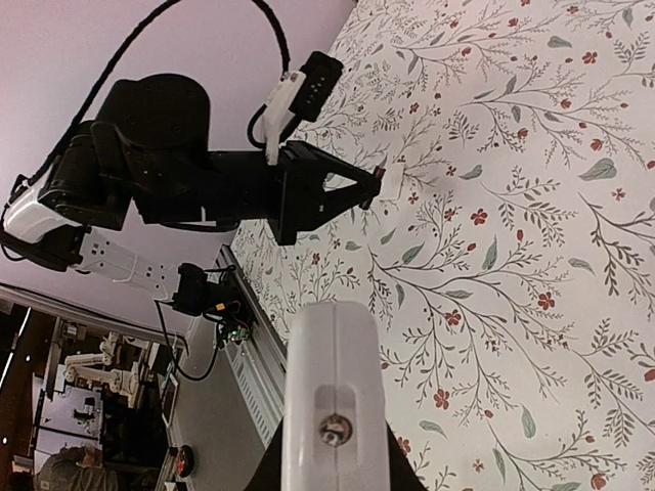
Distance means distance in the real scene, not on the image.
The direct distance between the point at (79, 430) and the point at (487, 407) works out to 429.0 centimeters.
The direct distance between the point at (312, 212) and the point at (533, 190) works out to 19.2 centimeters.
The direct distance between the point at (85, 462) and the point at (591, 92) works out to 383.0 centimeters.
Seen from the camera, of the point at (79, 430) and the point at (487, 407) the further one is the point at (79, 430).
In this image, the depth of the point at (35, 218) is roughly 27.5 centimeters.
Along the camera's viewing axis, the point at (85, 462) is 222.2 centimeters out.
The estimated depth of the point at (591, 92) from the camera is 23.3 centimeters.
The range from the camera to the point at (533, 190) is 26.6 centimeters.
